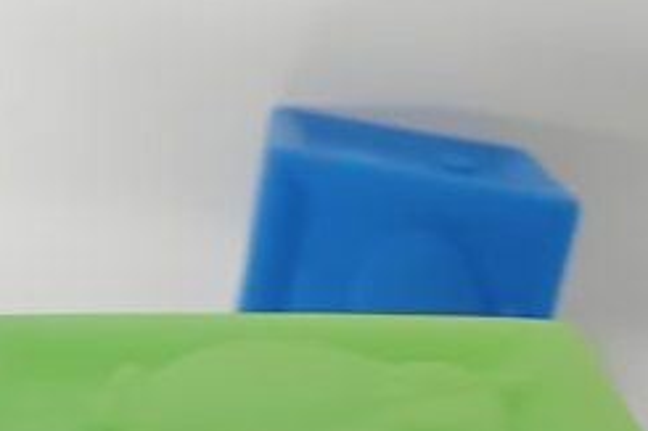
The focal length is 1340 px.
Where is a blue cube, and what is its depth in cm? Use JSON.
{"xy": [384, 218], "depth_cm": 22.9}
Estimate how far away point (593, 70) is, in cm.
27.1
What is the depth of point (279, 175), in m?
0.227
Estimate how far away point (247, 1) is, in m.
0.267
